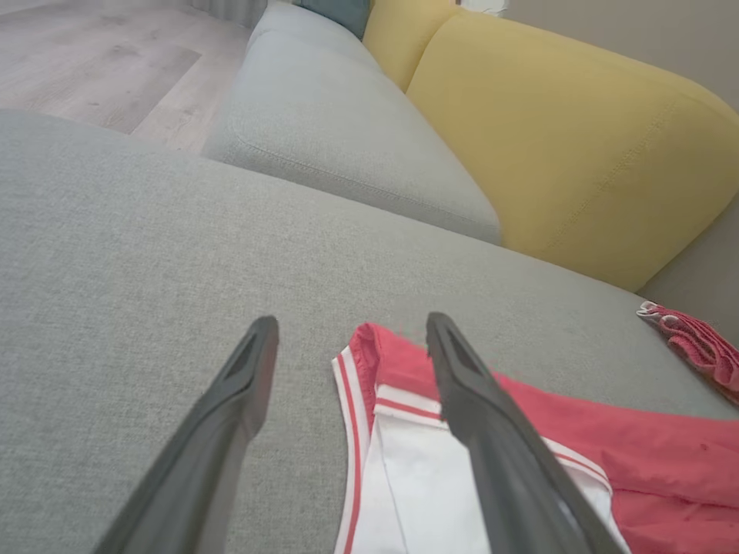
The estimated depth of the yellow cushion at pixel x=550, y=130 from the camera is 77.0 cm.
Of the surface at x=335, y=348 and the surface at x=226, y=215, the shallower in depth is the surface at x=335, y=348.
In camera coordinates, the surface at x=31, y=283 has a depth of 19.6 cm.
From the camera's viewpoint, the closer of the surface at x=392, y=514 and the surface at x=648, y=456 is the surface at x=392, y=514.
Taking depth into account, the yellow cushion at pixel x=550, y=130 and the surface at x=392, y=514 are 79.9 cm apart.
